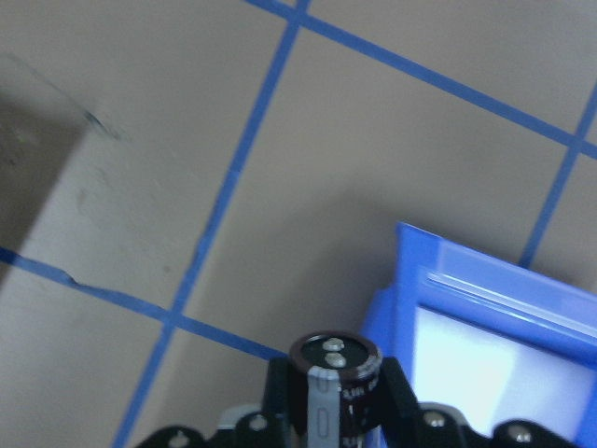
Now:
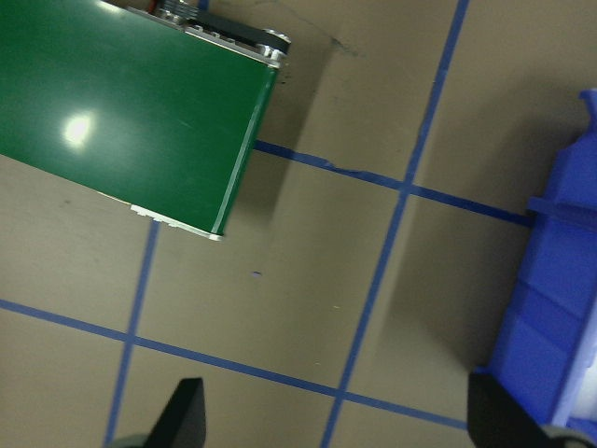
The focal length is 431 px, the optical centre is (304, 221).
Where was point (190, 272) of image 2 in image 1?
out of view
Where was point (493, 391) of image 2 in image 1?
on the gripper
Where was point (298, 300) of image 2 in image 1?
out of view
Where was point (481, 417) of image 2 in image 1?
on the gripper
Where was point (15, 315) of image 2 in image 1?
out of view
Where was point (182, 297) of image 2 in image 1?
out of view
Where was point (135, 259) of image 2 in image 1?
out of view
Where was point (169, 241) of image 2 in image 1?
out of view
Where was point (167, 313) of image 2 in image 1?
out of view
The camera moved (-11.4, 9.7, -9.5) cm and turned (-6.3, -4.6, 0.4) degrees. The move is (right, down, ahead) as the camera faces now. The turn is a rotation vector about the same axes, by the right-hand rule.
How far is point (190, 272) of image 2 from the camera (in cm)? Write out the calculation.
Same point in image 1: out of view, so can't triangulate
Depth: about 45.2 cm
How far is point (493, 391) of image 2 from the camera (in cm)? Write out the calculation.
Same point in image 1: it moves with the camera, so can't triangulate
Depth: about 12.9 cm
